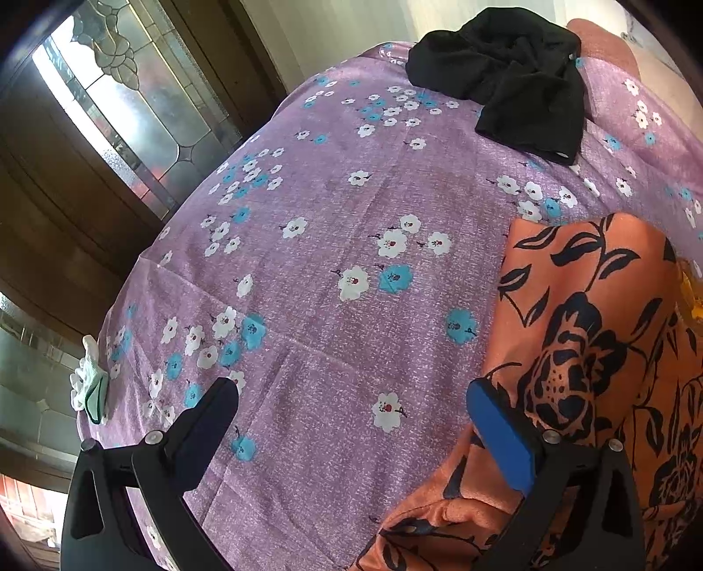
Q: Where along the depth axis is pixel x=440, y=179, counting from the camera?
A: 21.3 centimeters
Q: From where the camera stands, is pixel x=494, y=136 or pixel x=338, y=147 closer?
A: pixel x=494, y=136
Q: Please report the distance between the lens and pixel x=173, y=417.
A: 16.9 centimeters
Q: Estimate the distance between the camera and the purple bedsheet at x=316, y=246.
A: 21.4 centimeters
